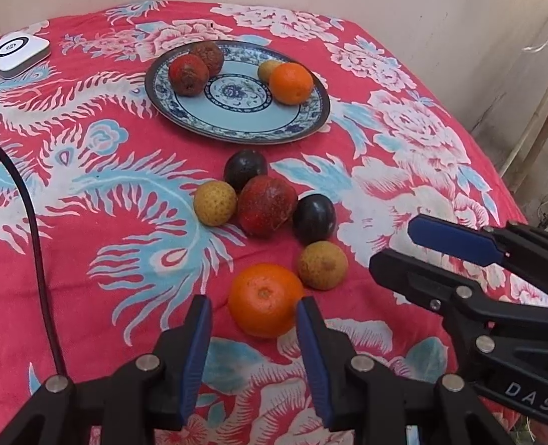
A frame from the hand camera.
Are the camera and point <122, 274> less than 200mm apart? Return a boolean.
True
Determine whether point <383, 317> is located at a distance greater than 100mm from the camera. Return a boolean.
True
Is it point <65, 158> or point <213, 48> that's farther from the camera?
point <213, 48>
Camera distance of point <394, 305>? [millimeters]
171
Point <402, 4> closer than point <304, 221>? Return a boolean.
False
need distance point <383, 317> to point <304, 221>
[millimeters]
73
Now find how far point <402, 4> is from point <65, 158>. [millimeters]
588
